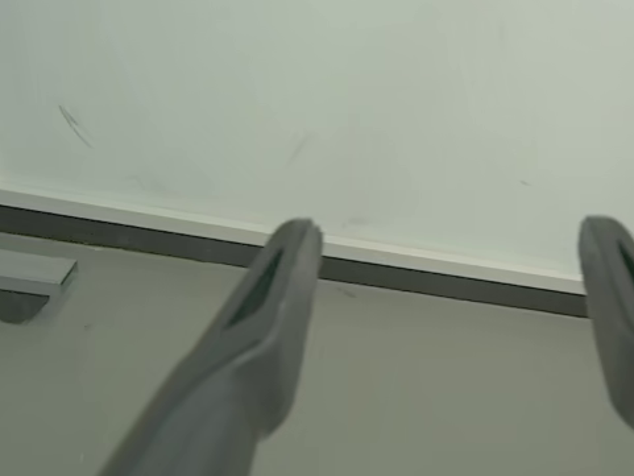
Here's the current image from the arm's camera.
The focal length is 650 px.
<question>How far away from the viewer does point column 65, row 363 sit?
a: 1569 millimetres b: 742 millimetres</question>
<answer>b</answer>
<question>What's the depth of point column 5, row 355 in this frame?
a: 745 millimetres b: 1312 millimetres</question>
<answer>a</answer>
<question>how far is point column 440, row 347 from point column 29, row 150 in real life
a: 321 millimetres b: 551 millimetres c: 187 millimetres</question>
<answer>b</answer>
